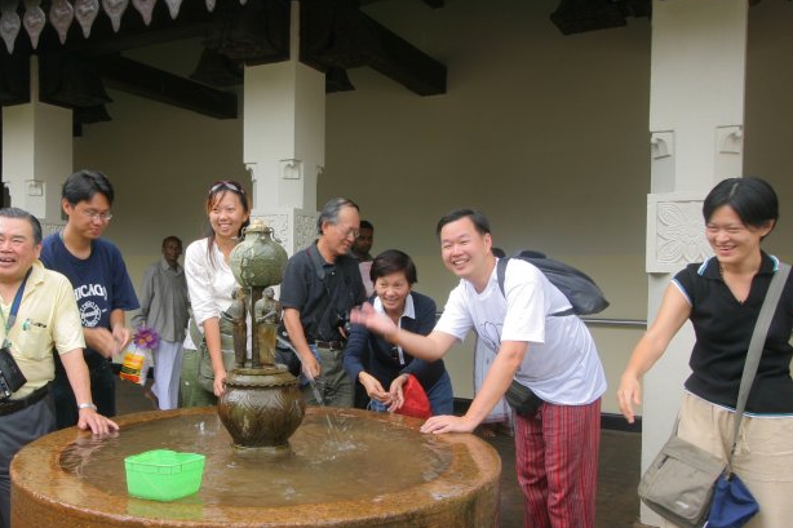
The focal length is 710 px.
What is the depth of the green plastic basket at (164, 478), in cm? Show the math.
Edge pixels: (124, 475), (204, 475)
Actual size ≈ 21.8 cm
Size in the image = 204 − 124 = 80 px
Distance from the camera = focal length × actual size ÷ size in the image = 710 × 21.8 ÷ 80 = 193.5 cm
